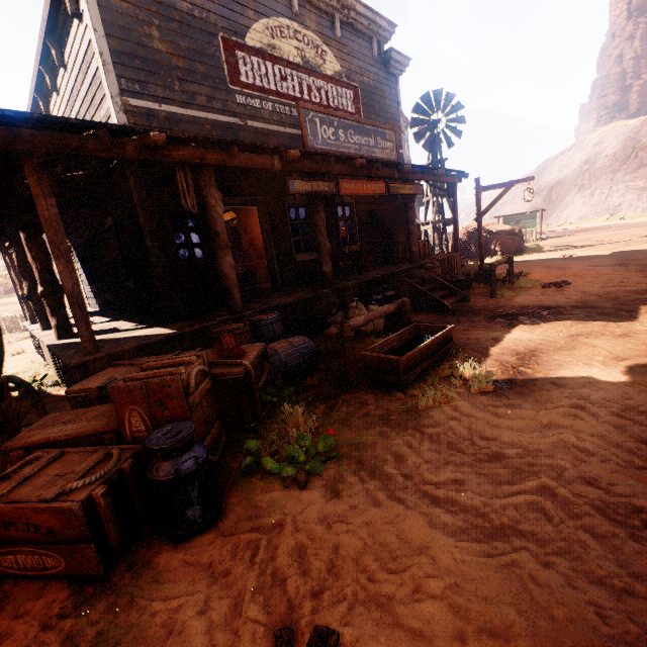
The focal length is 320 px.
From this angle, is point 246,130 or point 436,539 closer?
point 436,539

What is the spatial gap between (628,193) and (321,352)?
52.9m

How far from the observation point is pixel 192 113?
677 centimetres

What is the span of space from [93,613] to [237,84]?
30.0ft

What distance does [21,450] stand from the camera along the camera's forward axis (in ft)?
9.27

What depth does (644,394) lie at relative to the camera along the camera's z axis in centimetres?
328

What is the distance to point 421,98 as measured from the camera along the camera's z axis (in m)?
15.5

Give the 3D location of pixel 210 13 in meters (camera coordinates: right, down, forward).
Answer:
(-2.42, -6.66, 6.96)

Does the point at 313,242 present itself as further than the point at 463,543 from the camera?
Yes

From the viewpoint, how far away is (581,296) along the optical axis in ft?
24.0

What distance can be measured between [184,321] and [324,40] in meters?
9.18

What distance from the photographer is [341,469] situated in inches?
112

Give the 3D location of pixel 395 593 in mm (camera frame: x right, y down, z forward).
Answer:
(406, 1518, 1816)

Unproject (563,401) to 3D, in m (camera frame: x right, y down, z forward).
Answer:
(2.48, 0.81, 3.35)

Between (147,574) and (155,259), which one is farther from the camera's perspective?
(155,259)

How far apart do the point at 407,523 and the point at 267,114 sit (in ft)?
29.7

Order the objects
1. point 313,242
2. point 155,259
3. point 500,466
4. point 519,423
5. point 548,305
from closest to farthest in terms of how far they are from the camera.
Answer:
point 500,466, point 519,423, point 155,259, point 548,305, point 313,242

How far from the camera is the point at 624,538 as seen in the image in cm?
192

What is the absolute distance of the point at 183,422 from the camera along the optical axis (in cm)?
255

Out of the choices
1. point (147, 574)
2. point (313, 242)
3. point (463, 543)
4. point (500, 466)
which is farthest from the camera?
point (313, 242)

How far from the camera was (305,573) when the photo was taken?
79.0 inches

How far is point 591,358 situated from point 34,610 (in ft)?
19.5

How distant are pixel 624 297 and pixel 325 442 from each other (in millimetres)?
7493
